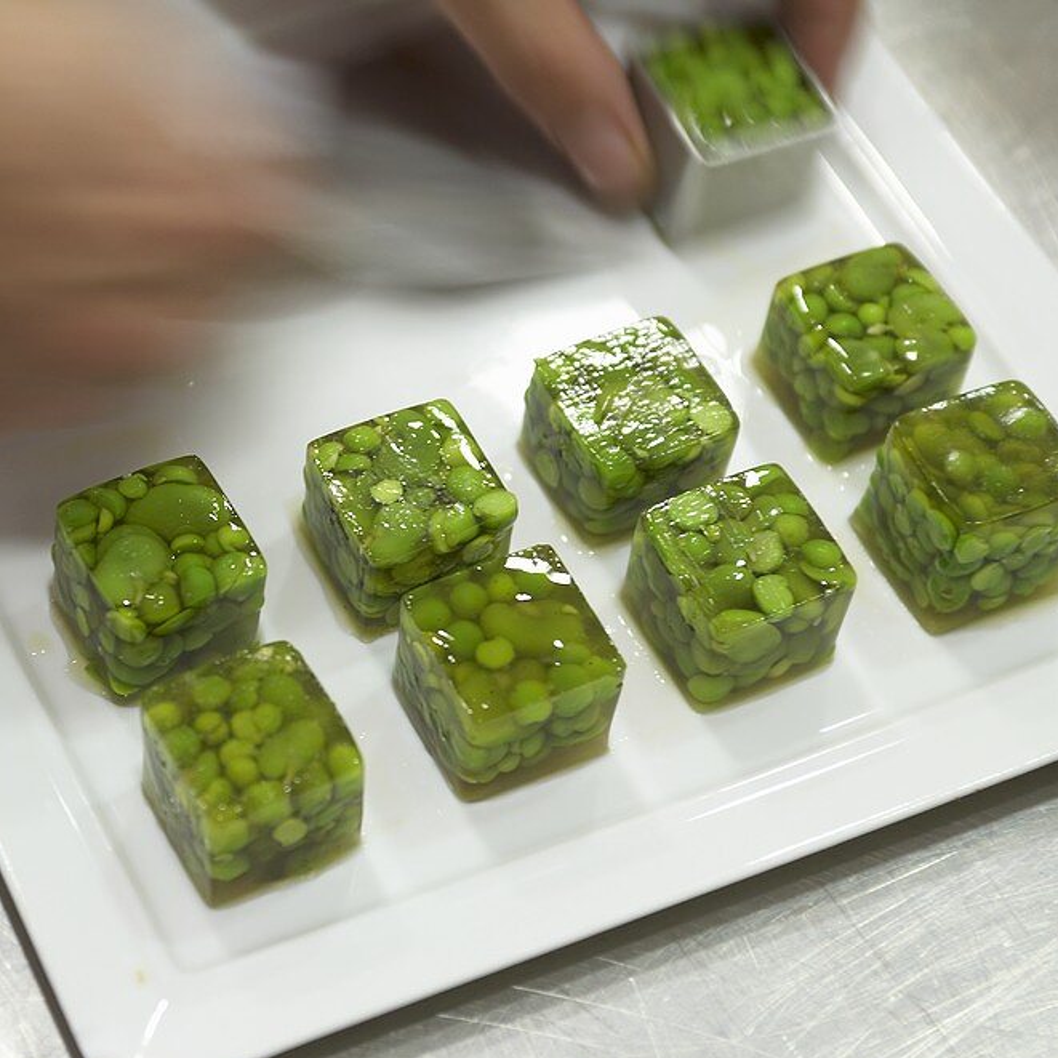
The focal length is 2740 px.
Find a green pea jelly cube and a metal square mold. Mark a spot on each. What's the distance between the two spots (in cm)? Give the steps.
Green pea jelly cube: pixel (250, 772), depth ≈ 58.7 cm
Metal square mold: pixel (721, 165), depth ≈ 67.7 cm
Offset across the image ≈ 18.5 cm
Depth offset = 67.7 - 58.7 = 9.0 cm
Total distance = sqrt(offset across the image^2 + depth offset^2) = sqrt(18.5^2 + 9.0^2) = 20.6 cm
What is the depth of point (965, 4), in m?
0.78
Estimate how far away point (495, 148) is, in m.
0.70
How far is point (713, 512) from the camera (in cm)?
62.5
